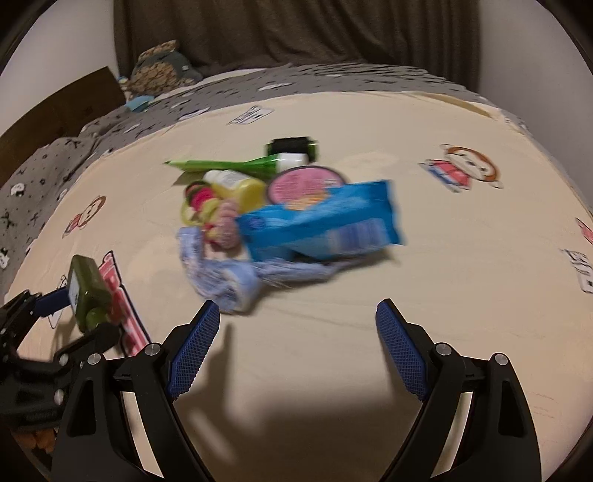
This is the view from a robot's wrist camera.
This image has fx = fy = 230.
Please tell me whether the surface at (x=271, y=406) or the surface at (x=370, y=172) is farther from the camera. Answer: The surface at (x=370, y=172)
Which object has the greater depth, the surface at (x=447, y=313) or the surface at (x=189, y=86)? Answer: The surface at (x=189, y=86)
What's the depth of the surface at (x=466, y=325) in this frame? Answer: 10.2 cm
How far away does the surface at (x=466, y=224) sit from the point where this was shot? Answer: 15.0 cm
What is the distance between the surface at (x=367, y=272) and the surface at (x=370, y=172), measured point to point? Answer: 11.3 cm
So how far is the surface at (x=466, y=325) from the surface at (x=189, y=86)? Answer: 163.6 cm
Can you tell how far the surface at (x=367, y=272) is from the camera? Answer: 13.9 cm
